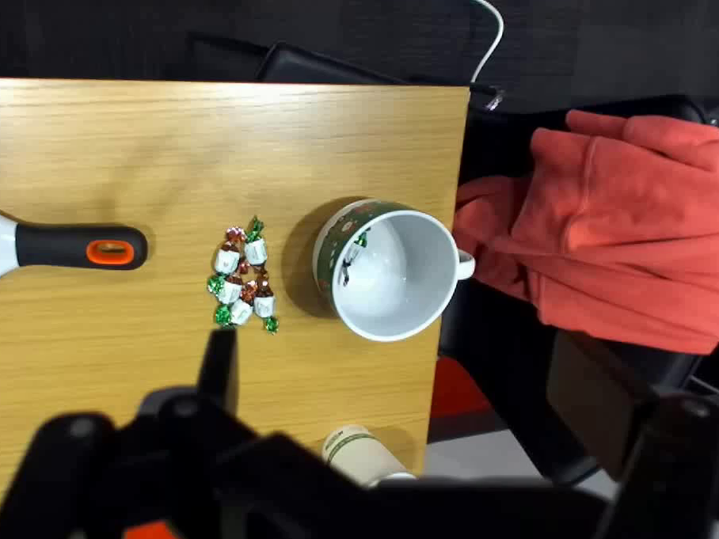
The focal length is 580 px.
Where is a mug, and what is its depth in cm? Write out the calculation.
Position in the image: (390, 263)
Edges: (335, 215), (437, 317)
Apparent size = √((437 − 335)² + (317 − 215)²) = 144 px
True size ≈ 13.4 cm
Distance from the camera = focal length × true size / apparent size = 580 × 13.4 / 144 = 54.0 cm
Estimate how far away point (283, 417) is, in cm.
62.2
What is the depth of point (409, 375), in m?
0.651
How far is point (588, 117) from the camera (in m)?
0.681
